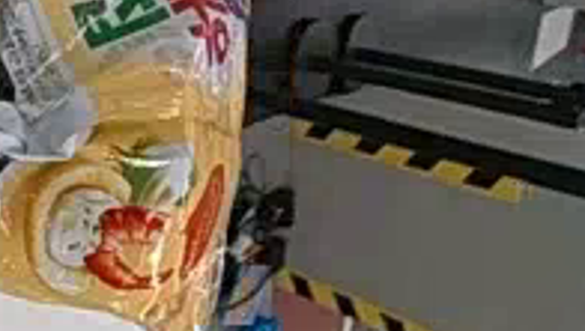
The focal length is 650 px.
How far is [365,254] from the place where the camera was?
7.684ft

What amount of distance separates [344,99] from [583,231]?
89.9cm

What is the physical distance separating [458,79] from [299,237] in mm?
827

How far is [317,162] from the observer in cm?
235.4

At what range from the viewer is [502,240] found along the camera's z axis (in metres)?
2.10

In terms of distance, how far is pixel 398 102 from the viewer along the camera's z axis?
286.3cm

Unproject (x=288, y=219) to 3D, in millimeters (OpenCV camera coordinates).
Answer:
(-24, 191, 2389)

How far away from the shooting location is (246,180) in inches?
85.77

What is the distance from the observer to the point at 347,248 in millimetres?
2367

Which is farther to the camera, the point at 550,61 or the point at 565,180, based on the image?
the point at 550,61

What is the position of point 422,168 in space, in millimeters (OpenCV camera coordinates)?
(412, 5, 2174)

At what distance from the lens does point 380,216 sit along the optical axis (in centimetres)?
227.8

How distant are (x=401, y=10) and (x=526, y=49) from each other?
3281 millimetres

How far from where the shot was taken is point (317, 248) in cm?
242.7

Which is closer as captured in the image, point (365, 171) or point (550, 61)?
point (365, 171)

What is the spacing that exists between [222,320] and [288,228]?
0.42m

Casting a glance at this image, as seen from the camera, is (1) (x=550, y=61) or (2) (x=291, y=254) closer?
(2) (x=291, y=254)

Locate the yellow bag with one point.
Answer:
[156, 186]
